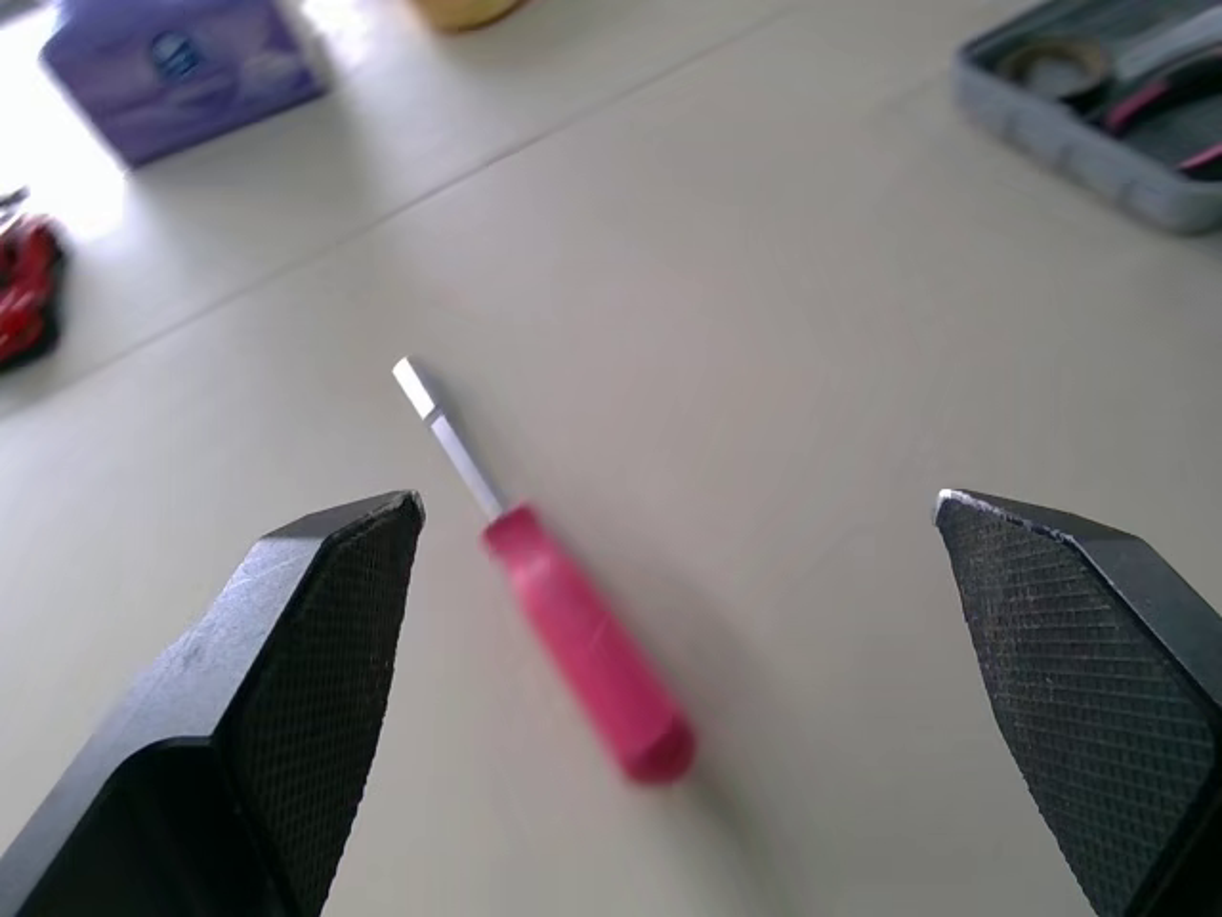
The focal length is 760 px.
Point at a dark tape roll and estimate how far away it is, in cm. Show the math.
Pixel: (1083, 56)
Edge pixels: (1017, 49), (1109, 85)
Apparent span = √((1109 − 1017)² + (85 − 49)²) = 99 px
Actual span ≈ 3.9 cm
Distance from the camera = focal length × actual span / apparent span = 760 × 3.9 / 99 = 29.9 cm
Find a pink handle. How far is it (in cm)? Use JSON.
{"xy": [634, 711], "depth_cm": 17.2}
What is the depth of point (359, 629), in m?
0.080
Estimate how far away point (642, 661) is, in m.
0.184
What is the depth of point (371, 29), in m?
0.454
